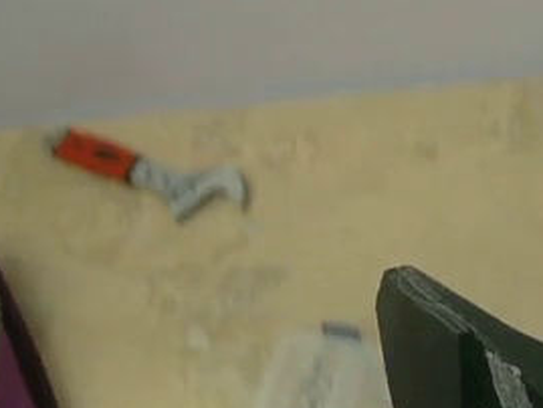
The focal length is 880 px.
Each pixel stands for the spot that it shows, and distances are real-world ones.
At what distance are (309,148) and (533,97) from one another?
19.1 centimetres

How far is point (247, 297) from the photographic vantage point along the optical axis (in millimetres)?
712

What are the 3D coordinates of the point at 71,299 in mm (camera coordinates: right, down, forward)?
(-176, 83, 767)

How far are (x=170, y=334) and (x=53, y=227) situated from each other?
0.609ft

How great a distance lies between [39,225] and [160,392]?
9.31 inches

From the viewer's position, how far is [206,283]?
73.0cm

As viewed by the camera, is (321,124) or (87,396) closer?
(87,396)

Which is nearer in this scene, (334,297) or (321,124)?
(334,297)

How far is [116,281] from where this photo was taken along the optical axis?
0.76 metres

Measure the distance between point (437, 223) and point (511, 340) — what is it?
59.4cm

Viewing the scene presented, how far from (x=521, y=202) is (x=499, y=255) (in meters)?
0.05

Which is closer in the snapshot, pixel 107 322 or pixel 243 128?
pixel 107 322

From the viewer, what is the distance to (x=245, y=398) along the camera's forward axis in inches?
26.10

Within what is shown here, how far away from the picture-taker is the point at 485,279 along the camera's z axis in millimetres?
654

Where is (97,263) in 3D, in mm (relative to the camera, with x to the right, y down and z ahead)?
(-156, 52, 782)

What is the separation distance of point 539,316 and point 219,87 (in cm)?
36.6

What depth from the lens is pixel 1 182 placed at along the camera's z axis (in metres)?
0.89

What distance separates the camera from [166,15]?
76.4 cm

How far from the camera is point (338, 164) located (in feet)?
2.48

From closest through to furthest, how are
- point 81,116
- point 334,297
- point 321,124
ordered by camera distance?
point 334,297 → point 321,124 → point 81,116

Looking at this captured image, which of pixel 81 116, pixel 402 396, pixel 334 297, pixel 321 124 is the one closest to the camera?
pixel 402 396

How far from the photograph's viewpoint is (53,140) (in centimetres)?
87.9

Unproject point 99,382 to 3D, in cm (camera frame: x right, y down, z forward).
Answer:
(-13.9, 14.2, 71.0)
